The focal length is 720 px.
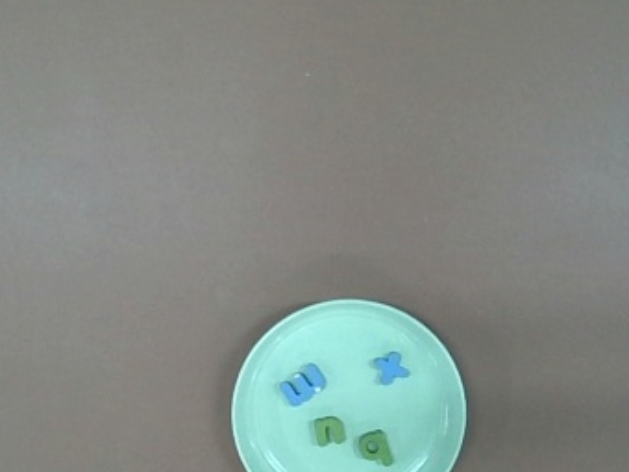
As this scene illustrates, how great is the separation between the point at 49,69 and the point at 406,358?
1.295 ft

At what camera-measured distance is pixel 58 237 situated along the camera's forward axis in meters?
0.619

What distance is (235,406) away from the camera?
0.600m

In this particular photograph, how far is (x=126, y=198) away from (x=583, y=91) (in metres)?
0.403

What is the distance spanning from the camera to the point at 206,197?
2.048 feet

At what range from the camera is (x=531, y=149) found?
0.635 metres

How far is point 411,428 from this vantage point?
2.046 ft

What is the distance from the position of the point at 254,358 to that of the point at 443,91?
27.8cm

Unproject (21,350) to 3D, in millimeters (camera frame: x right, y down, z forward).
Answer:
(-260, 101, 618)

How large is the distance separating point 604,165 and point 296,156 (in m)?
0.265

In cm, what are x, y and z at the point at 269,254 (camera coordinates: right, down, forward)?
(-4.0, 1.7, 62.7)

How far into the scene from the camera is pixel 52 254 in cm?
61.9

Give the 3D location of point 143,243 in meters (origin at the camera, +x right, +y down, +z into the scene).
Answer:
(-0.149, 0.007, 0.622)

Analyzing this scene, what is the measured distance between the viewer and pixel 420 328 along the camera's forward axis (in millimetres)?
604

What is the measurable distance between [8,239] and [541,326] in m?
0.474

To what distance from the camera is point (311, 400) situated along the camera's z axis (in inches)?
24.53

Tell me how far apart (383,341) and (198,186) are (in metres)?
0.210

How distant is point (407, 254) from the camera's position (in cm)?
63.2
